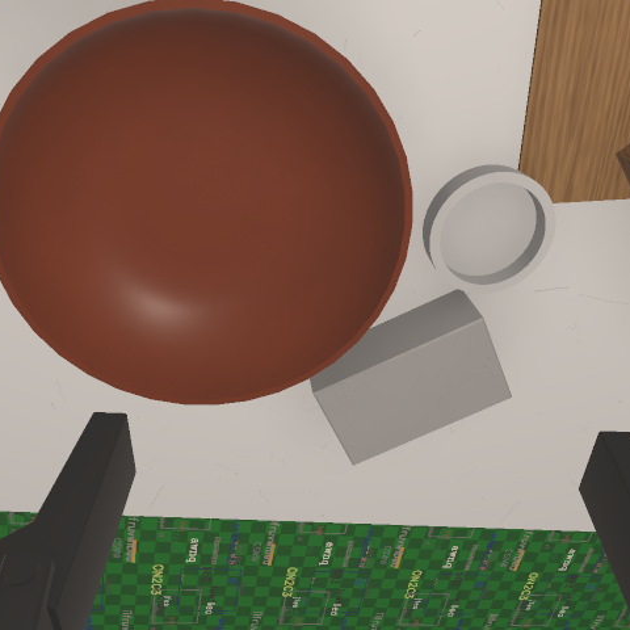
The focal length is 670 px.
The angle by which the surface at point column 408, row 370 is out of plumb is 90 degrees.
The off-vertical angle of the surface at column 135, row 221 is 88 degrees.
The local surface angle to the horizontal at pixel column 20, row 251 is 64 degrees.
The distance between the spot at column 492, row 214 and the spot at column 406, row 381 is 3.3 in.
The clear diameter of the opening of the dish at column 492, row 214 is 1.9 in.
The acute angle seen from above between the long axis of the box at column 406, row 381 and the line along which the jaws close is 26 degrees.
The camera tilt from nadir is 29 degrees.
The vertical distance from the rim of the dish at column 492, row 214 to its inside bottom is 0.4 in.
